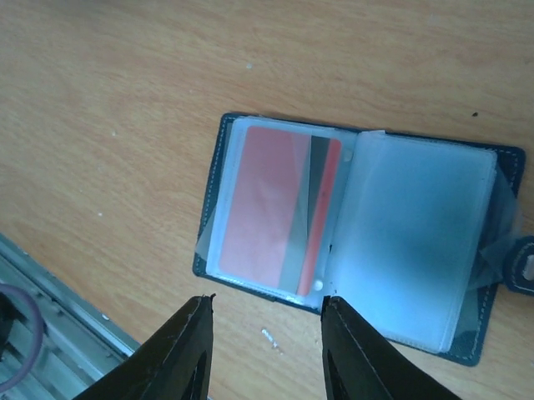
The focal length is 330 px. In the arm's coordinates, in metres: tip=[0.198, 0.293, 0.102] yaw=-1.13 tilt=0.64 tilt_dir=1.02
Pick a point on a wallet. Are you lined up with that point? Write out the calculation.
Wallet: at (382, 220)
Going straight down, the gripper lands at: (326, 272)
Gap right in the image ≈ 0.028 m
Gap up in the image ≈ 0.027 m
Image right, in the arm's axes = (cos(yaw), sin(yaw)) = (cos(-1.13), sin(-1.13)) = (0.427, -0.904)
Image up, in the arm's axes = (-sin(yaw), cos(yaw)) = (0.904, 0.427)
Move = gap right * image right + gap up * image up = 0.028 * (0.427, -0.904) + 0.027 * (0.904, 0.427) = (0.036, -0.014) m
New position = tip + move = (0.198, 0.293) + (0.036, -0.014) = (0.234, 0.279) m
Length of the move = sqrt(0.036^2 + (-0.014)^2) = 0.039 m
Lined up (within 0.02 m)? 0.039 >= 0.02, so no
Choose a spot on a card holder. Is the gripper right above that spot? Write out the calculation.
Card holder: at (314, 152)
Going straight down, the gripper lands at: (326, 272)
Gap right in the image ≈ -0.005 m
Gap up in the image ≈ 0.063 m
Image right, in the arm's axes = (cos(yaw), sin(yaw)) = (cos(-1.13), sin(-1.13)) = (0.427, -0.904)
Image up, in the arm's axes = (-sin(yaw), cos(yaw)) = (0.904, 0.427)
Move = gap right * image right + gap up * image up = -0.005 * (0.427, -0.904) + 0.063 * (0.904, 0.427) = (0.055, 0.031) m
New position = tip + move = (0.198, 0.293) + (0.055, 0.031) = (0.253, 0.324) m
Length of the move = sqrt(0.055^2 + 0.031^2) = 0.063 m
Lined up (within 0.02 m)? 0.063 >= 0.02, so no
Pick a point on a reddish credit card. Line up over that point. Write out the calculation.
Reddish credit card: at (286, 174)
Going straight down, the gripper lands at: (326, 272)
Gap right in the image ≈ -0.021 m
Gap up in the image ≈ 0.052 m
Image right, in the arm's axes = (cos(yaw), sin(yaw)) = (cos(-1.13), sin(-1.13)) = (0.427, -0.904)
Image up, in the arm's axes = (-sin(yaw), cos(yaw)) = (0.904, 0.427)
Move = gap right * image right + gap up * image up = -0.021 * (0.427, -0.904) + 0.052 * (0.904, 0.427) = (0.038, 0.041) m
New position = tip + move = (0.198, 0.293) + (0.038, 0.041) = (0.236, 0.334) m
Length of the move = sqrt(0.038^2 + 0.041^2) = 0.056 m
Lined up already (within 0.02 m)? 0.056 >= 0.02, so no
